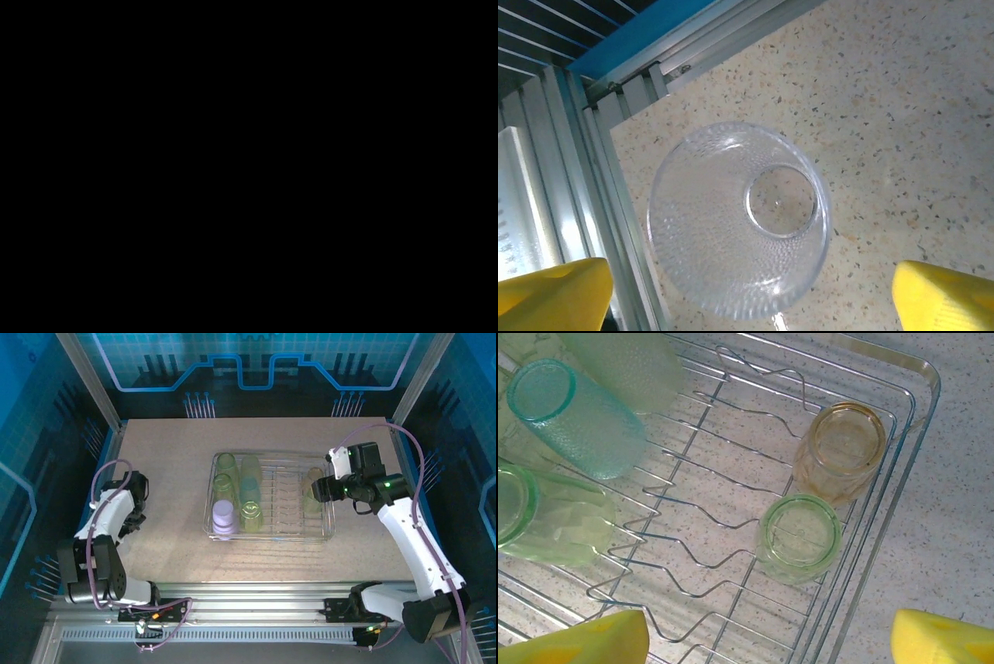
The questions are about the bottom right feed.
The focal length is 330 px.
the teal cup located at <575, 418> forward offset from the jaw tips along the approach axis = 17.9cm
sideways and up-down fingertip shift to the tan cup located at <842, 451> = Right 5.4cm, up 0.3cm
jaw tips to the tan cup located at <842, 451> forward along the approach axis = 15.8cm
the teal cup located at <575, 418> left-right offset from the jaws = Left 14.4cm
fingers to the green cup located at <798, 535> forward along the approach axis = 12.2cm
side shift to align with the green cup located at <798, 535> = Right 2.1cm
